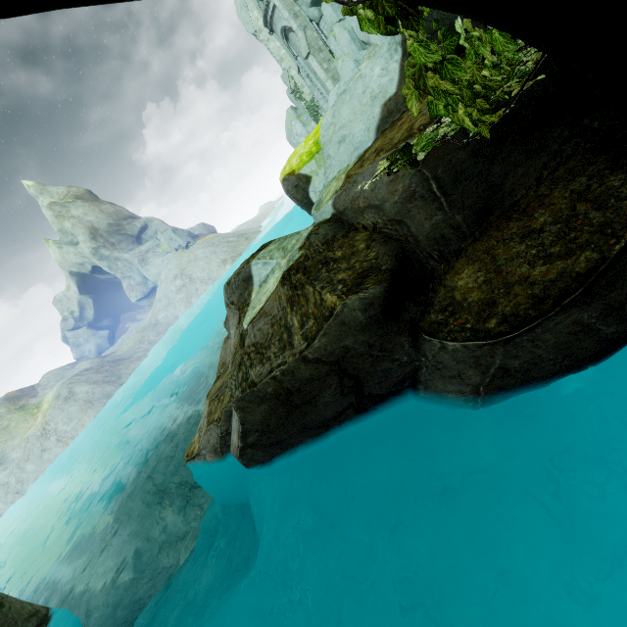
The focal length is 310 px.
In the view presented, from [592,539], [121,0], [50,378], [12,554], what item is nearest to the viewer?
[121,0]

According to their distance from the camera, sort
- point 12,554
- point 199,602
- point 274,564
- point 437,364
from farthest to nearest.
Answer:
point 12,554
point 199,602
point 274,564
point 437,364

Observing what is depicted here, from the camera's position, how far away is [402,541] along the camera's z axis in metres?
2.99

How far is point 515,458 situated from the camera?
2.80 metres

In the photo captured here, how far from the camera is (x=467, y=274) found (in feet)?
9.85

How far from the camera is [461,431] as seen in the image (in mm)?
3338

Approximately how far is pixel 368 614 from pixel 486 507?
140 cm

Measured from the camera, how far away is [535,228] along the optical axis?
106 inches

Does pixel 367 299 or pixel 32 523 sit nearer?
pixel 367 299

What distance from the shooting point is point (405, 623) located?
254 centimetres

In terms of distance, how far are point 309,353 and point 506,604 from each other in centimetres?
247

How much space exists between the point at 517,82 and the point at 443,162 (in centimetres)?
93

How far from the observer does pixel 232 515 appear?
7.60 m

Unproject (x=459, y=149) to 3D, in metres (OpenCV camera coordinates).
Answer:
(1.42, -1.59, 3.04)

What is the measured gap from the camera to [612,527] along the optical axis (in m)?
2.11

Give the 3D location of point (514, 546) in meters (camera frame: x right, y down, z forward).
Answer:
(1.54, 1.78, 2.39)

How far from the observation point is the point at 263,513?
495cm

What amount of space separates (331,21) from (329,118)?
3092 centimetres

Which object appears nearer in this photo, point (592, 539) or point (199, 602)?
point (592, 539)

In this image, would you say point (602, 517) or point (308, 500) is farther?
point (308, 500)

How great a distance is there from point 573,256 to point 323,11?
35.2 meters

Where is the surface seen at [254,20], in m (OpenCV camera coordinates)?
(-6.26, -31.00, 33.12)

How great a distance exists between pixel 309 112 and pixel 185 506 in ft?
133
